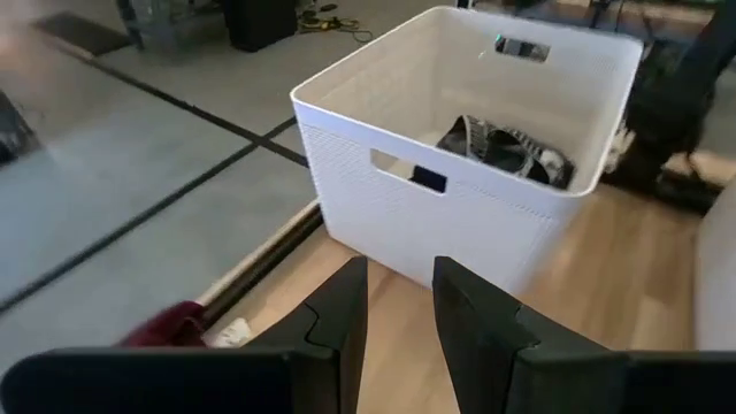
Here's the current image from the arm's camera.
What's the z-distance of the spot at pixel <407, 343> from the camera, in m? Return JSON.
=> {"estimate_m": 0.42}
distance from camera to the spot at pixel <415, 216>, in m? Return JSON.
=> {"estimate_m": 0.38}
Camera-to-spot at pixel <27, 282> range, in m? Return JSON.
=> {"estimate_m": 1.52}
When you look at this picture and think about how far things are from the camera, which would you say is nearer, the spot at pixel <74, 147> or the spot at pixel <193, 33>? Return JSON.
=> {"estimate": "spot at pixel <74, 147>"}
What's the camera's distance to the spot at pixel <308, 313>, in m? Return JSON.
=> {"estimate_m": 0.07}
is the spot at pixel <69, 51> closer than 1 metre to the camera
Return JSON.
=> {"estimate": false}
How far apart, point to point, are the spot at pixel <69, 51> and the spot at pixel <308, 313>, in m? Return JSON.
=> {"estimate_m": 4.39}
